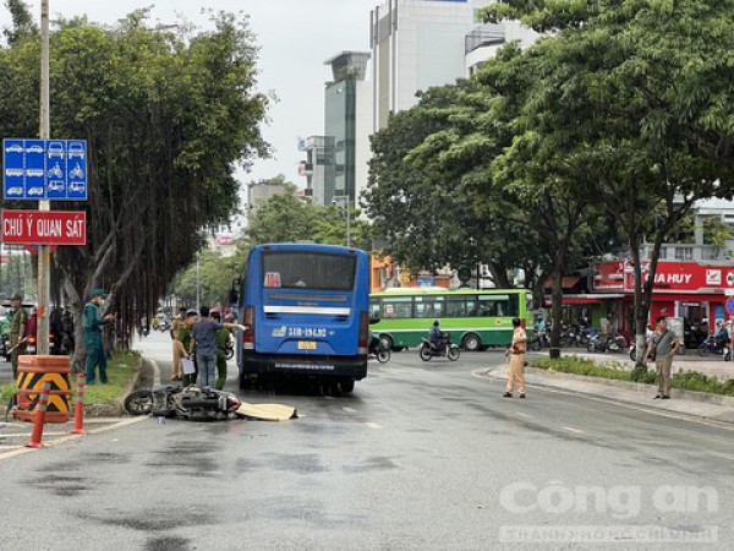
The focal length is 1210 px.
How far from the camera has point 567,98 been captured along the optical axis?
22.6 metres

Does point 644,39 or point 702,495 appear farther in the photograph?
point 644,39

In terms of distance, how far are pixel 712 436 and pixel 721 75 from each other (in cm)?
592

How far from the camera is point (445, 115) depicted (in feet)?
141

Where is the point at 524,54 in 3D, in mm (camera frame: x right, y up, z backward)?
(3449, 4845, -26609)

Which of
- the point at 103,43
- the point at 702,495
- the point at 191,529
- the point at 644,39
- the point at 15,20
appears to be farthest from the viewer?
the point at 15,20

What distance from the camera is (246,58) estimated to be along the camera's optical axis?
95.2 feet

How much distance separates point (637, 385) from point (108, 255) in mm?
13364

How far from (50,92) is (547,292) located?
4688 cm

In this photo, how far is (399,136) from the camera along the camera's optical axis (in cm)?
6228

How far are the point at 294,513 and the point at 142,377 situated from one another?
21.8 meters

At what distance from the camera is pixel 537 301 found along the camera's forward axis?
6625cm

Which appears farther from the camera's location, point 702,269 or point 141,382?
point 702,269

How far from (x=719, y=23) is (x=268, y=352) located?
1061cm

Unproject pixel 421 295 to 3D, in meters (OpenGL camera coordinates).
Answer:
(2.63, -0.97, -58.53)

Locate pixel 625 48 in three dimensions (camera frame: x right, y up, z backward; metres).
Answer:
(4.53, 3.98, -21.25)

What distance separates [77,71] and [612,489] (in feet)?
61.8

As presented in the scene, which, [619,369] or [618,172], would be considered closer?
[618,172]

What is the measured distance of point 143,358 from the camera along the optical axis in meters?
43.1

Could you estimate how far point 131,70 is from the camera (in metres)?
26.8

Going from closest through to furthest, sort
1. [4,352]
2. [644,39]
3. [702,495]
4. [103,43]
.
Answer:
[702,495], [644,39], [103,43], [4,352]

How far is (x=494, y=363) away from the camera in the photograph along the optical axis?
1858 inches

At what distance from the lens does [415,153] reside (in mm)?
40469
